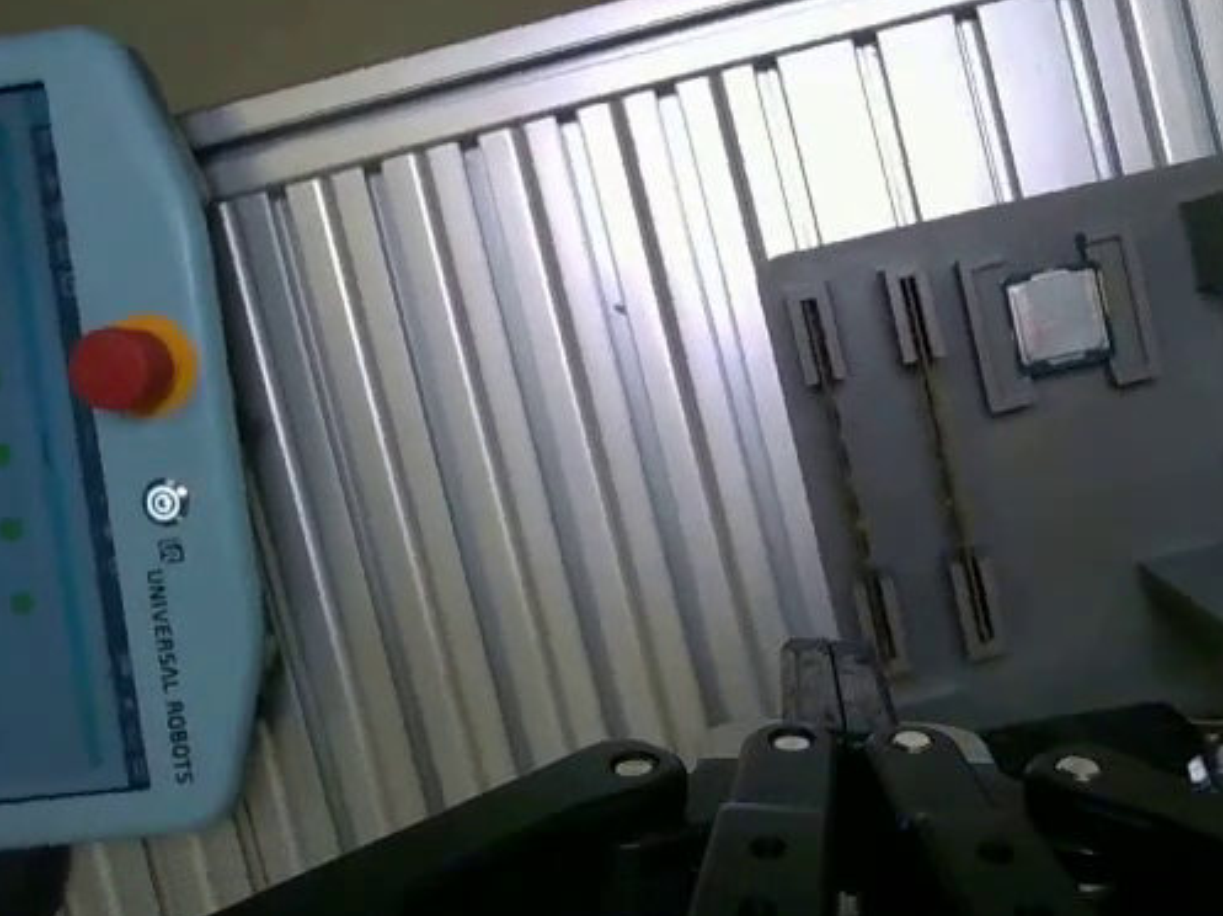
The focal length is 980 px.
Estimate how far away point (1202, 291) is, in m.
0.363
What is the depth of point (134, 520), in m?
0.348
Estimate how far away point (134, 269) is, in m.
0.343
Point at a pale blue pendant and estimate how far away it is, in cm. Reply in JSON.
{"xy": [70, 631], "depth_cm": 35.6}
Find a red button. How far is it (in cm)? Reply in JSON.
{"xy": [131, 370], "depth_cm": 32.5}
